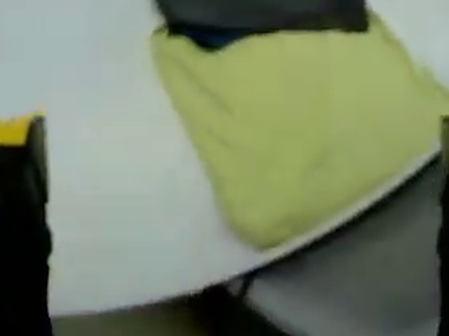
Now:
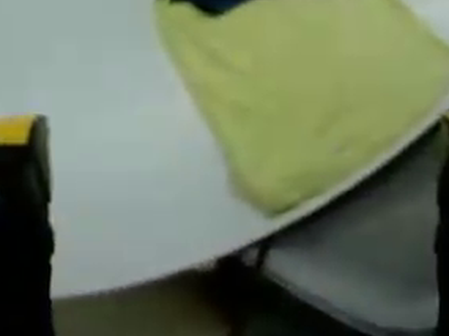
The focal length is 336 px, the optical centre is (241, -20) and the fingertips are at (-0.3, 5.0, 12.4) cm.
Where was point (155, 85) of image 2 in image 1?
[148, 118]
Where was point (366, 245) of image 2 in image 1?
[352, 280]
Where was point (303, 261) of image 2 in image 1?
[288, 295]
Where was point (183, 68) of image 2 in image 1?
[178, 103]
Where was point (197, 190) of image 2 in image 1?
[187, 221]
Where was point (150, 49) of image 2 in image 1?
[145, 82]
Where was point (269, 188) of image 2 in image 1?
[257, 223]
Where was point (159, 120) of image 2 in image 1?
[152, 152]
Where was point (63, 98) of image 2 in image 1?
[59, 118]
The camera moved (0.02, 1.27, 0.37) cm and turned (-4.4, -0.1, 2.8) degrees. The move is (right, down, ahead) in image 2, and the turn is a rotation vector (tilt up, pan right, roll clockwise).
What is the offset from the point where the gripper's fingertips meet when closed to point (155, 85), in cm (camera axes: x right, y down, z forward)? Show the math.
Match in image 1: (148, 118)
Lens distortion: too large to triangulate
Depth by eye ≈ 28.2 cm
Right of the camera ≈ -7.7 cm
Down from the camera ≈ 9.4 cm
Offset = (right, down, depth) − fingertips = (-7.7, 9.4, 28.2) − (-0.3, 5.0, 12.4) = (-7.4, 4.4, 15.8) cm
Between the fingers? no
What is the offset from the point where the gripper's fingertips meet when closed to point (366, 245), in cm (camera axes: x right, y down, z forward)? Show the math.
Match in image 1: (352, 280)
Lens distortion: too large to triangulate
Depth by eye ≈ 20.6 cm
Right of the camera ≈ 10.8 cm
Down from the camera ≈ 22.8 cm
Offset = (right, down, depth) − fingertips = (10.8, 22.8, 20.6) − (-0.3, 5.0, 12.4) = (11.1, 17.8, 8.2) cm
Between the fingers? no
